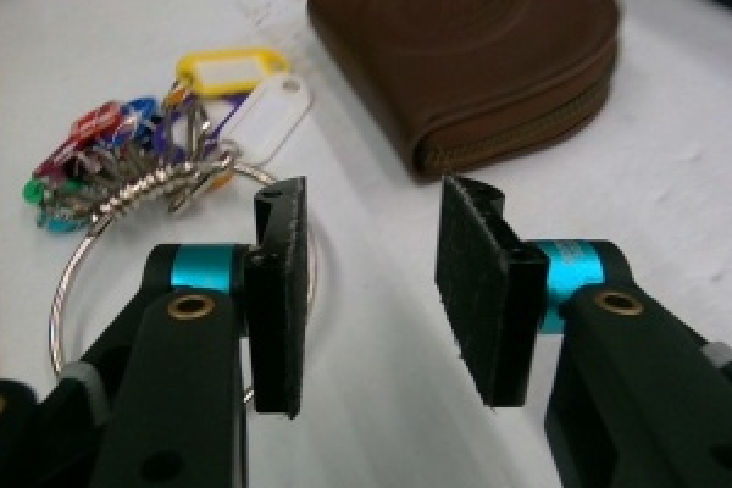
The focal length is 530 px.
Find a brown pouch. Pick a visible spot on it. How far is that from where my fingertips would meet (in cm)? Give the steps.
Where the fingertips would meet: at (372, 291), depth ≈ 11.2 cm
Brown pouch: at (469, 40), depth ≈ 16.9 cm
Ahead = object depth − fingertip depth = 16.9 − 11.2 = 5.7 cm
Right of the fingertips ≈ 3.6 cm
Down from the fingertips ≈ -7.6 cm
Total distance = √(ahead² + right² + down²) = √(5.7² + 3.6² + (-7.6)²) = 10.2 cm
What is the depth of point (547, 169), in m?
0.167
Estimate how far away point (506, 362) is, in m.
0.082
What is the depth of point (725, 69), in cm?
17.5
